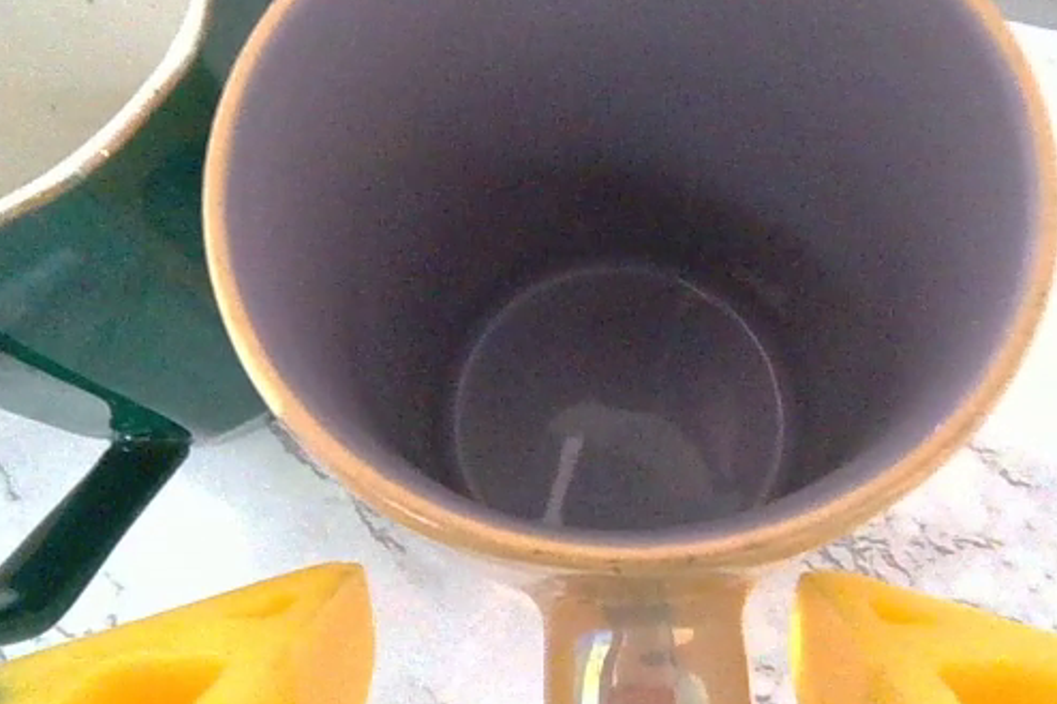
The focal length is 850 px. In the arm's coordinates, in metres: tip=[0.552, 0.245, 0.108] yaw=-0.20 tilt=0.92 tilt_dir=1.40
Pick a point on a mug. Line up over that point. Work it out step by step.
Mug: pixel (632, 191)
Going straight down, the gripper lands at: (582, 610)
Gap right in the image: about 0.007 m
Gap up in the image: about 0.072 m
Image right, in the arm's axes = (cos(yaw), sin(yaw)) = (cos(-0.20), sin(-0.20)) = (0.980, -0.199)
Image up, in the arm's axes = (-sin(yaw), cos(yaw)) = (0.199, 0.980)
Move = gap right * image right + gap up * image up = 0.007 * (0.980, -0.199) + 0.072 * (0.199, 0.980) = (0.021, 0.069) m
Goal = tip + move = (0.552, 0.245) + (0.021, 0.069) = (0.573, 0.314) m
Length of the move = sqrt(0.021^2 + 0.069^2) = 0.072 m
Lined up already (within 0.02 m)? 0.072 >= 0.02, so no
